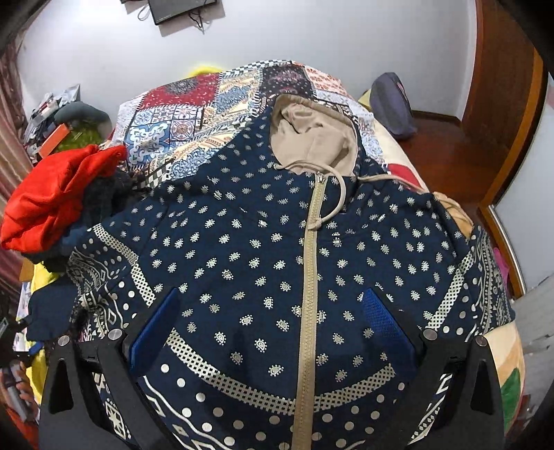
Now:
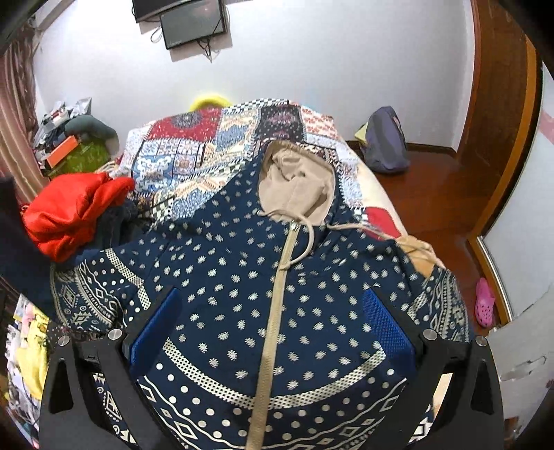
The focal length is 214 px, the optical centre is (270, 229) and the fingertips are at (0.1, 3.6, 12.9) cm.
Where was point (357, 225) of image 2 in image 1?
[392, 177]
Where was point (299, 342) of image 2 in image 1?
[342, 319]
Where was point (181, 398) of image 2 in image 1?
[198, 410]
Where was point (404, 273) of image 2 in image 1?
[447, 231]
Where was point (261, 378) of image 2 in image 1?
[302, 372]
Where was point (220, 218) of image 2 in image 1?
[229, 174]
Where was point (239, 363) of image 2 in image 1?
[271, 356]
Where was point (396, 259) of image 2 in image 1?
[436, 215]
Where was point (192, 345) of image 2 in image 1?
[206, 337]
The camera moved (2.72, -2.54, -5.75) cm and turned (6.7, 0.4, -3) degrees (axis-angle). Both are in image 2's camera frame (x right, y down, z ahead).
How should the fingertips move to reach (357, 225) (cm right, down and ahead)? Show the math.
Match in image 1: (392, 177)
Lens distortion: too large to triangulate
Estimated depth ≈ 29.8 cm
Right of the camera ≈ 13.0 cm
Down from the camera ≈ -0.5 cm
Offset = (right, down, depth) − fingertips = (13.0, -0.5, 29.8) − (0.1, 3.6, 12.9) = (12.9, -4.1, 16.9) cm
Between the fingers? no
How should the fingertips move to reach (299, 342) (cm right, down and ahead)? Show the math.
Match in image 1: (342, 319)
Lens distortion: too large to triangulate
Estimated depth ≈ 22.4 cm
Right of the camera ≈ 3.4 cm
Down from the camera ≈ 13.2 cm
Offset = (right, down, depth) − fingertips = (3.4, 13.2, 22.4) − (0.1, 3.6, 12.9) = (3.3, 9.6, 9.5) cm
Between the fingers? no
